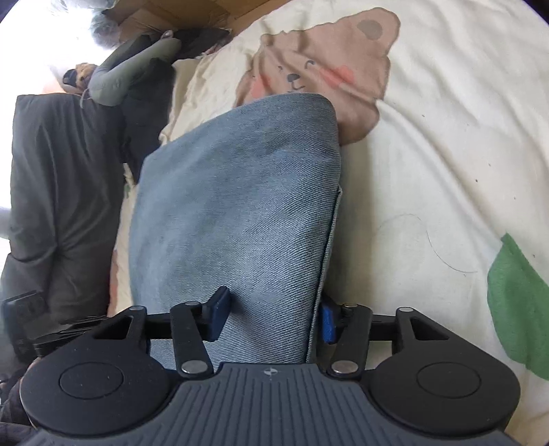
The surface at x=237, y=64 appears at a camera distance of 31.8 cm.
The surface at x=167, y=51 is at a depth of 43.7 cm.
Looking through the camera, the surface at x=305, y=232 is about 11.2 cm away.
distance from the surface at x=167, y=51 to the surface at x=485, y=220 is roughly 63.0 cm
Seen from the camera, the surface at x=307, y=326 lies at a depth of 10.1 cm.
